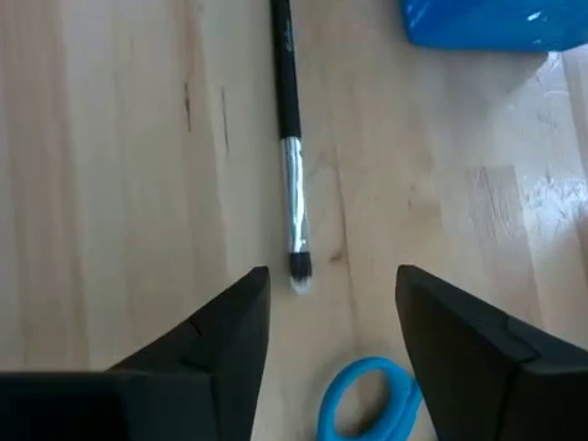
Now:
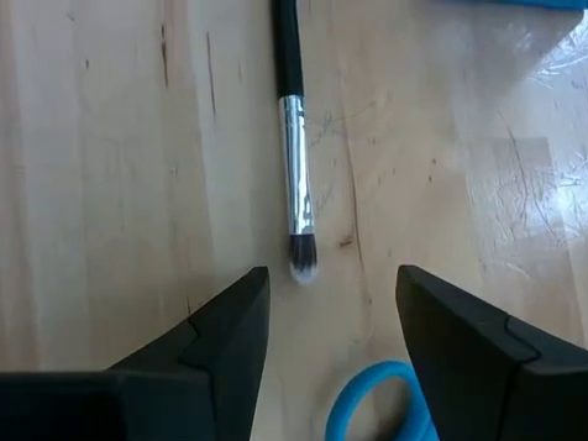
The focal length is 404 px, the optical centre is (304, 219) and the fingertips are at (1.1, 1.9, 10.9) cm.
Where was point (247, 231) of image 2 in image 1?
[254, 249]
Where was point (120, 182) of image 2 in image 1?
[153, 208]
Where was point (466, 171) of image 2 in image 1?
[441, 195]
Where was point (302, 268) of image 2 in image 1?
[299, 280]
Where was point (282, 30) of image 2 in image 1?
[283, 82]
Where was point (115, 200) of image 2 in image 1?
[148, 223]
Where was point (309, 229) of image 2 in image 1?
[305, 247]
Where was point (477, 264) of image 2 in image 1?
[450, 275]
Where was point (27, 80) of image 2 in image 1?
[78, 128]
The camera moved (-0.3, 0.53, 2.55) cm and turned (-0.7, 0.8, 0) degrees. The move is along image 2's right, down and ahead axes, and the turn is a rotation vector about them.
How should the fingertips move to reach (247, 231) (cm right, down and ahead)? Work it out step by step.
Match in image 1: (254, 249)
Lens distortion: small
With the camera's turn undone = (254, 249) rotated by (0.7, -0.8, 0) degrees = (248, 244)
Parallax in y = 244 − 231 = 13 px
Pixels from centre = 244 − 219 = 25 px
Depth = (focal length × move down − pixels from centre × move ahead) / parallax = (404 × 0.53 − 25 × 2.55) / 13 = (214.12 − 63.75) / 13 = 150.37 / 13 = 11.6 cm
Right of the camera = (x − centre x) × depth / focal length = (247 − 304) × 11.6 / 404 = -1.6 cm
Down from the camera = (y − centre y) × depth / focal length = (231 − 219) × 11.6 / 404 = 0.3 cm
Offset = (right, down, depth) − fingertips = (-1.6, 0.3, 11.6) − (1.1, 1.9, 10.9) = (-2.7, -1.6, 0.7) cm
Would the fingertips close on that exact spot? maybe
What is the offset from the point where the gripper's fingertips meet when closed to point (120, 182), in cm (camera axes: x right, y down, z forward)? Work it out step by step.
Match in image 1: (153, 208)
Lens distortion: small
With the camera's turn undone = (153, 208) rotated by (0.7, -0.8, 0) degrees = (146, 203)
Parallax in x = 146 − 120 = 26 px
Pixels from centre = 146 − 304 = -158 px
Depth = (focal length × move right − pixels from centre × move ahead) / parallax = (404 × (-0.3) − (-158) × 2.55) / 26 = (-121.2 − (-402.9)) / 26 = 281.7 / 26 = 10.8 cm
Right of the camera = (x − centre x) × depth / focal length = (120 − 304) × 10.8 / 404 = -4.9 cm
Down from the camera = (y − centre y) × depth / focal length = (182 − 219) × 10.8 / 404 = -1.0 cm
Offset = (right, down, depth) − fingertips = (-4.9, -1.0, 10.8) − (1.1, 1.9, 10.9) = (-6.0, -2.9, -0.1) cm
Would the fingertips close on that exact spot? no
